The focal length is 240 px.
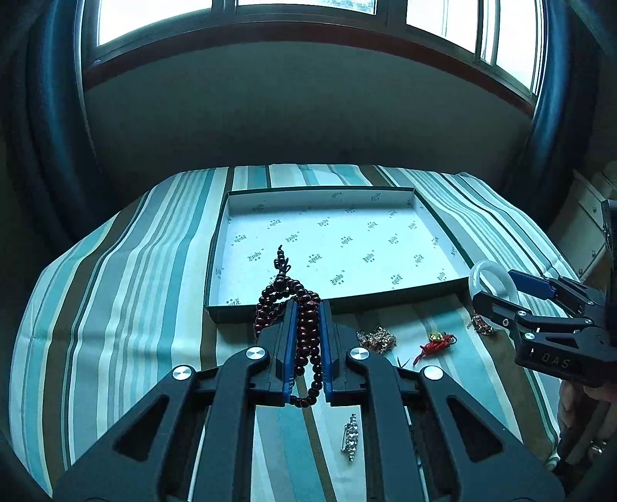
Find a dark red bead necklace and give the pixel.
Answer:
(307, 336)

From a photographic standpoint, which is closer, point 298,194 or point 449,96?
point 298,194

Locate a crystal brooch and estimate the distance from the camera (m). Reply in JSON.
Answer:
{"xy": [352, 436], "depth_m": 0.151}

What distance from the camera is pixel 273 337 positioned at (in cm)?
8.9

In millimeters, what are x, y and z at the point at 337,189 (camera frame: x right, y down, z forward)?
(48, -97, 375)

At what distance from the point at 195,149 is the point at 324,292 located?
662 millimetres

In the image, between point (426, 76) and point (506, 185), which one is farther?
point (506, 185)

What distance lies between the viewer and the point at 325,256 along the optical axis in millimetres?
305

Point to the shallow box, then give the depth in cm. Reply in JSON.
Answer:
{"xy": [386, 297], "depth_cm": 23.6}

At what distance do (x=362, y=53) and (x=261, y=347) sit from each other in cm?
79.2

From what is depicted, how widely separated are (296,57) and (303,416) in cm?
77.8

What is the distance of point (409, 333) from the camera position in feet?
0.754

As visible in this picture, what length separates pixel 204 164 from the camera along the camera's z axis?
699 millimetres

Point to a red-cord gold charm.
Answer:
(436, 344)

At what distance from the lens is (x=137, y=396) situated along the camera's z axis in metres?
0.154

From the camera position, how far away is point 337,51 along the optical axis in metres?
0.514

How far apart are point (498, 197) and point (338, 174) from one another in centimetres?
51.2

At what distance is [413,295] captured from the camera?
245 mm

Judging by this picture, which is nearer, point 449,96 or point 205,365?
point 205,365

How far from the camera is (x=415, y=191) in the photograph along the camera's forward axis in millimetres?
388

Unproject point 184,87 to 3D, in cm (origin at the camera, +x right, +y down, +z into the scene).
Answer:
(-36.4, -47.8, 50.7)
